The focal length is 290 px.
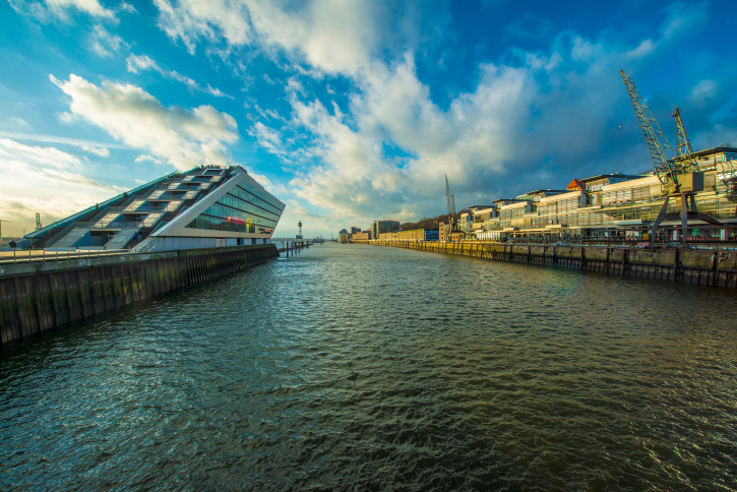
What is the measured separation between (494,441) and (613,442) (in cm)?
278

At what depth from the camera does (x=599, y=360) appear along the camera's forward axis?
36.8ft

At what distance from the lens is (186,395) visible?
28.4ft

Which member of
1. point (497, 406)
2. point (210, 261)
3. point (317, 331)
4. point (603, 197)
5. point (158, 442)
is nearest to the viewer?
point (158, 442)

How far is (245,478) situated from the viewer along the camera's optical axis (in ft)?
18.5

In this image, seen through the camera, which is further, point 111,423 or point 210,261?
point 210,261

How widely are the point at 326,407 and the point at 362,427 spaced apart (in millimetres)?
1335

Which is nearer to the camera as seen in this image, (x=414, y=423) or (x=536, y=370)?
(x=414, y=423)

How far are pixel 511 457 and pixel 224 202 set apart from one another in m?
57.9

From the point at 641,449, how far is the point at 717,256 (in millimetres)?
35726

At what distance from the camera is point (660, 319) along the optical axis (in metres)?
16.8

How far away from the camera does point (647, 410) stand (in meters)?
7.92

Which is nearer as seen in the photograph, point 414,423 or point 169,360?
point 414,423

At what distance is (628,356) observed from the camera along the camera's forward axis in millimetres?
11586

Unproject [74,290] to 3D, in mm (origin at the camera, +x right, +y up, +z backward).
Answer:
(-17055, -2567, -16578)

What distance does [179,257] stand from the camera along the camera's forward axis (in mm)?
29828

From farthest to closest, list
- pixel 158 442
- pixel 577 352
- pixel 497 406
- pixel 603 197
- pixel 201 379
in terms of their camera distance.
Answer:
pixel 603 197
pixel 577 352
pixel 201 379
pixel 497 406
pixel 158 442

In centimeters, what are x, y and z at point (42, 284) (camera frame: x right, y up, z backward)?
(-1678, -196, -1469)

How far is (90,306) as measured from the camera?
17.7 m

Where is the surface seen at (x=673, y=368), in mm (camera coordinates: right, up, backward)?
(11163, -4484, -10453)

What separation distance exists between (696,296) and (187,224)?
189 feet

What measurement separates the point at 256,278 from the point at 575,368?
3630 cm

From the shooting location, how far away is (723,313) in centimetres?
1816
